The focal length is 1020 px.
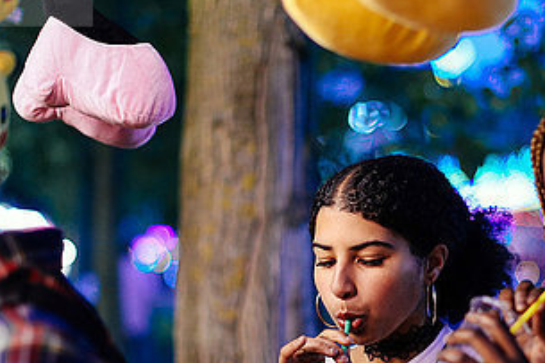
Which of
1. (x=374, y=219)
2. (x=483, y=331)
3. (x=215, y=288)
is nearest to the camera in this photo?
(x=483, y=331)

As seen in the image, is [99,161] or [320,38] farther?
[99,161]

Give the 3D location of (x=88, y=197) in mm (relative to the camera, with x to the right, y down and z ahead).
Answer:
(-2490, 228, 14093)

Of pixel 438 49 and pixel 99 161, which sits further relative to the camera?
pixel 99 161

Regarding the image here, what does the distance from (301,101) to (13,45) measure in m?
4.75

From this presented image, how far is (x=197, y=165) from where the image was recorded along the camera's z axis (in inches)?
161

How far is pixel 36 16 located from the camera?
10.9 feet

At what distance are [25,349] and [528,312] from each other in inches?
36.2

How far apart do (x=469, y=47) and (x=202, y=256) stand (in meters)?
1.31

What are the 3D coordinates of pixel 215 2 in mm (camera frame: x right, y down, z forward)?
(-223, -705, 4120)

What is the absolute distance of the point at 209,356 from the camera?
3923mm

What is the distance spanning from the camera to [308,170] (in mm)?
4019

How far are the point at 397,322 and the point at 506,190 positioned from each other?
6.59 ft

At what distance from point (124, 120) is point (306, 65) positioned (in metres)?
1.47

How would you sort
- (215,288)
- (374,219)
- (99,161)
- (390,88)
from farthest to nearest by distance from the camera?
(99,161), (390,88), (215,288), (374,219)

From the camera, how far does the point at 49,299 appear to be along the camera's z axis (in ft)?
4.84

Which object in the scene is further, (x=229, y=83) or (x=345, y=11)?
(x=229, y=83)

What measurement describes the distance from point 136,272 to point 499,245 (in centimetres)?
3329

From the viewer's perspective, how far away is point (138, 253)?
108ft

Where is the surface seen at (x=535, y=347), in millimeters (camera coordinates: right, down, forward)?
(504, 318, 1904)

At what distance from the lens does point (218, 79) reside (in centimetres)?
406

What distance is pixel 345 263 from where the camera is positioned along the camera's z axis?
2495 millimetres

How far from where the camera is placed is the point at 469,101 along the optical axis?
6.04 m
